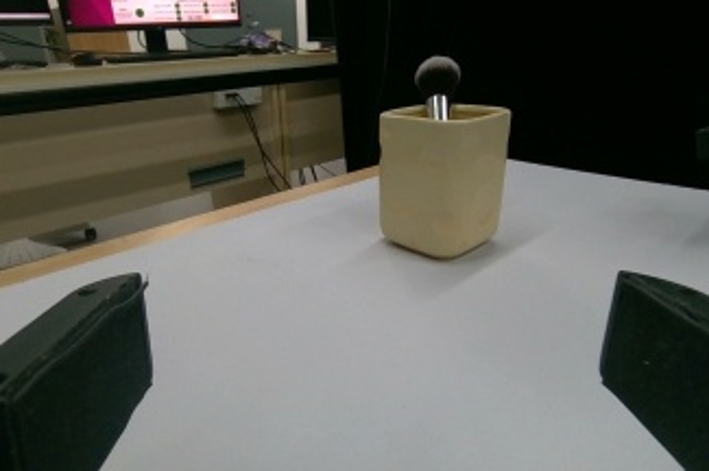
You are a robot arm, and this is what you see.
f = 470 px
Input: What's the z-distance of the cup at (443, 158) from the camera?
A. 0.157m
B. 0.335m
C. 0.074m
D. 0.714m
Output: B.
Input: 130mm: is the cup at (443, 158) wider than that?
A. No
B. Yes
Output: A.
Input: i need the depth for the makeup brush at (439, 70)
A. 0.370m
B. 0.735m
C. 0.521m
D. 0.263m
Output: A.
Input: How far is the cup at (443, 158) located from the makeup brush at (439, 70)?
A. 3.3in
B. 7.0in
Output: A.
